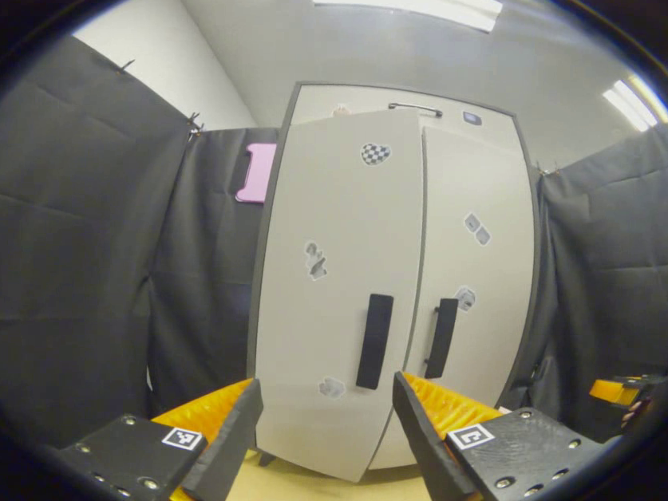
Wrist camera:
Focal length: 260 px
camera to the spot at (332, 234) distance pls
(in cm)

It's about 39.3 centimeters away.

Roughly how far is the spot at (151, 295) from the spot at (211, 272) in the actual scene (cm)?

roughly 34.8 centimeters

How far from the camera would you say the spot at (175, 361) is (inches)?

About 35.6 inches.

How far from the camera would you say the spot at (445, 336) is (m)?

Around 0.312 meters.

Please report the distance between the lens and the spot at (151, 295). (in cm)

It's about 93.5 centimeters away.

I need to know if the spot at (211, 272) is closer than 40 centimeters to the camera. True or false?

False.

